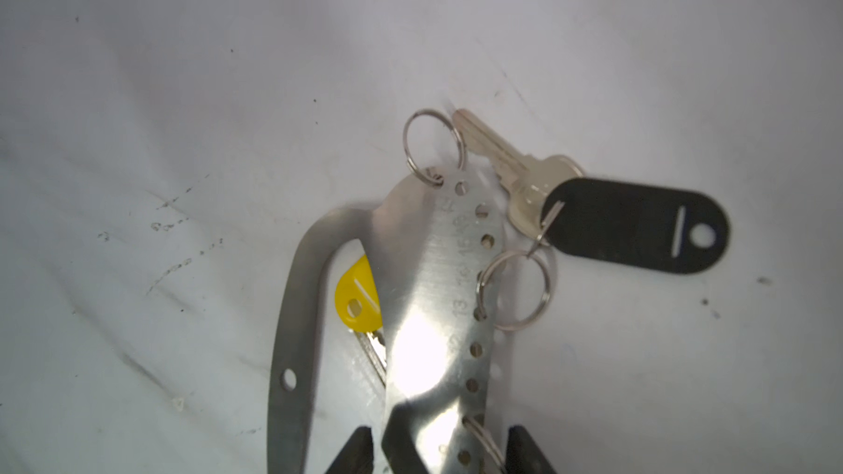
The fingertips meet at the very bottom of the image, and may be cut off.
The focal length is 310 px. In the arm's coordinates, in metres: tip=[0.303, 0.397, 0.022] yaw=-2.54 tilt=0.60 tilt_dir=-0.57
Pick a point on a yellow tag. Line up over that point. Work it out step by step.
Yellow tag: pixel (356, 290)
Spot straight below the gripper: (437, 436)
Gap right in the picture ≈ -0.030 m
Gap up in the picture ≈ 0.043 m
Picture right, in the arm's axes = (cos(yaw), sin(yaw)) = (cos(-2.54), sin(-2.54)) = (-0.824, -0.566)
Picture up, in the arm's axes = (-sin(yaw), cos(yaw)) = (0.566, -0.824)
Move = gap right × picture right + gap up × picture up = -0.030 × (-0.824, -0.566) + 0.043 × (0.566, -0.824) = (0.049, -0.018) m
New position = tip + move = (0.303, 0.397) + (0.049, -0.018) = (0.352, 0.379) m
Length of the move = √(0.049² + (-0.018)²) = 0.052 m
Lined up to begin with (within 0.02 m)? 0.052 ≥ 0.02, so no
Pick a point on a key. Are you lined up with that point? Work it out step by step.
Key: pixel (530, 176)
Spot straight below the gripper: (437, 436)
Gap right in the picture ≈ 0.030 m
Gap up in the picture ≈ 0.078 m
Picture right, in the arm's axes = (cos(yaw), sin(yaw)) = (cos(-2.54), sin(-2.54)) = (-0.824, -0.566)
Picture up, in the arm's axes = (-sin(yaw), cos(yaw)) = (0.566, -0.824)
Move = gap right × picture right + gap up × picture up = 0.030 × (-0.824, -0.566) + 0.078 × (0.566, -0.824) = (0.019, -0.081) m
New position = tip + move = (0.303, 0.397) + (0.019, -0.081) = (0.322, 0.316) m
Length of the move = √(0.019² + (-0.081)²) = 0.083 m
Lined up (within 0.02 m)? 0.083 ≥ 0.02, so no
